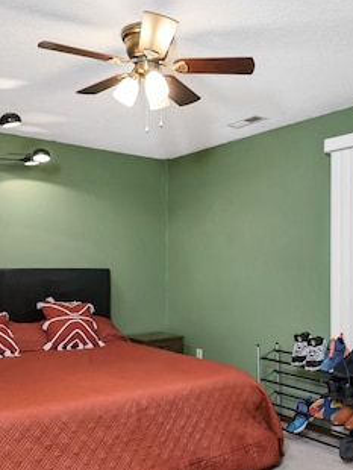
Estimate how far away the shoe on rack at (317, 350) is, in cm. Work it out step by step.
Opposite edges: (319, 335), (313, 370)
Physical size ≈ 25.1 cm
Apparent size = sqrt((319 - 313)^2 + (370 - 335)^2) = 36 px
Focal length ≈ 510 px
Depth = focal length * physical size / apparent size = 510 * 25.1 / 36 = 355.6 cm
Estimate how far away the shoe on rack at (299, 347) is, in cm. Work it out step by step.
Opposite edges: (302, 332), (297, 366)
Physical size ≈ 25.8 cm
Apparent size = sqrt((302 - 297)^2 + (366 - 332)^2) = 34 px
Depth = focal length * physical size / apparent size = 510 * 25.8 / 34 = 387.0 cm
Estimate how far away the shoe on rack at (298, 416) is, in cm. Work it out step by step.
Opposite edges: (309, 400), (292, 434)
Physical size ≈ 27.7 cm
Apparent size = sqrt((309 - 292)^2 + (434 - 400)^2) = 38 px
Depth = focal length * physical size / apparent size = 510 * 27.7 / 38 = 371.8 cm
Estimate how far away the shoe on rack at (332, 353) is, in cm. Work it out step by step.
Opposite edges: (342, 333), (329, 372)
Physical size ≈ 28.6 cm
Apparent size = sqrt((342 - 329)^2 + (372 - 333)^2) = 41 px
Depth = focal length * physical size / apparent size = 510 * 28.6 / 41 = 355.8 cm
